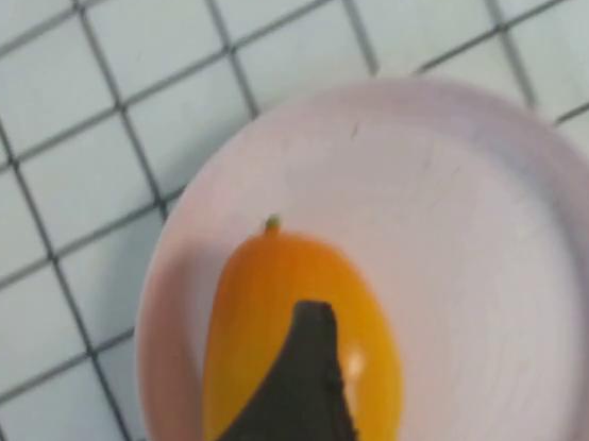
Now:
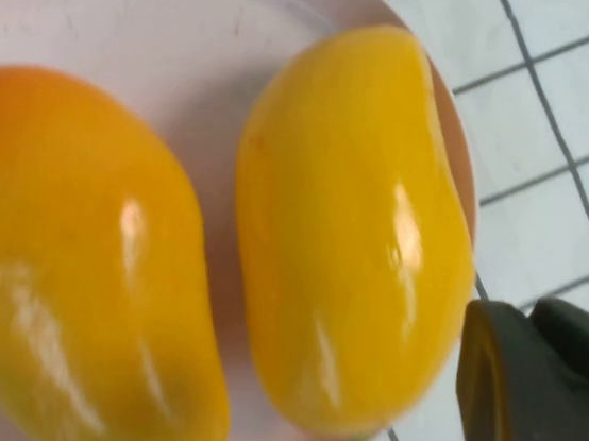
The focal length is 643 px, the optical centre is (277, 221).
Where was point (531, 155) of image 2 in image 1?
out of view
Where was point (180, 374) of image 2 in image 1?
out of view
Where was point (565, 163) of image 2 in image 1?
out of view
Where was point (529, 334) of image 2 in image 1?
on the gripper
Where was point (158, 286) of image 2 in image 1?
[395, 419]
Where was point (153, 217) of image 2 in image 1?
[386, 362]
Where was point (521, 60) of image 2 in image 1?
out of view
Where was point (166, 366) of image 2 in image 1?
out of view
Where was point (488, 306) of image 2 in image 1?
on the gripper
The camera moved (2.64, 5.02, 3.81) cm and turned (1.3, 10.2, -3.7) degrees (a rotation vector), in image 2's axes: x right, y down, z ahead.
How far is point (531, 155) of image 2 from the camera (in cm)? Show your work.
Same point in image 1: out of view, so can't triangulate
Estimated depth ≈ 23.0 cm
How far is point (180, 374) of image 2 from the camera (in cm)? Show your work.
Same point in image 1: out of view, so can't triangulate
Estimated depth ≈ 16.7 cm
